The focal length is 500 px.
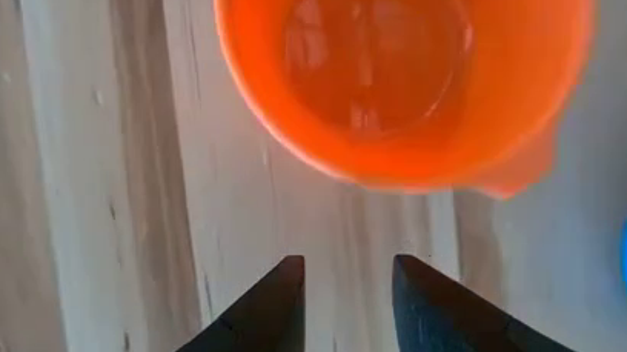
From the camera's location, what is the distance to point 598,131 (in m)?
0.171

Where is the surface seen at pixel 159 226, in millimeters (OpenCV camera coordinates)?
(-50, 16, 160)

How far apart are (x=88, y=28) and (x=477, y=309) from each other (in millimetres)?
142

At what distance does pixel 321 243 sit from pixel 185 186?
0.158 feet

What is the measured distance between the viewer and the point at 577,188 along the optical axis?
171mm

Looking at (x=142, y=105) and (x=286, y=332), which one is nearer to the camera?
(x=286, y=332)

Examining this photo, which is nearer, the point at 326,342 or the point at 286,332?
the point at 286,332

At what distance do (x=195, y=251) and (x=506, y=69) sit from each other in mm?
108

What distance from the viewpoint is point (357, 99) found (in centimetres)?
16.1

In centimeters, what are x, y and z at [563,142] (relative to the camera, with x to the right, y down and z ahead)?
(8.5, -1.1, 17.0)

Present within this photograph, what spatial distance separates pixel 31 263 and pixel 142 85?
0.067 m

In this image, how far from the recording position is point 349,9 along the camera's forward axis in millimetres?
160

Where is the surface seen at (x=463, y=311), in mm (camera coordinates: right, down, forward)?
(23, 21, 77)

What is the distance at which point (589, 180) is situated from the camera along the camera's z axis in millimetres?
172

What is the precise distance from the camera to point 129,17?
0.517 ft

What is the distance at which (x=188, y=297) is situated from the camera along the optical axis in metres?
0.161

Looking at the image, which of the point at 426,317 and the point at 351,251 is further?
the point at 351,251

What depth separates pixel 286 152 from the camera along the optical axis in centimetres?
16.3

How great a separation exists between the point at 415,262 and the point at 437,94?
0.076 meters

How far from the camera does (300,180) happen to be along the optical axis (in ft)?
0.536

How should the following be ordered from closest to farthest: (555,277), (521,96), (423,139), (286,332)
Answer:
(286,332) < (521,96) < (423,139) < (555,277)

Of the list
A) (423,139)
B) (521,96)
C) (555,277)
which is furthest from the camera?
(555,277)

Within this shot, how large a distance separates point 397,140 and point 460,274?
5.3 cm
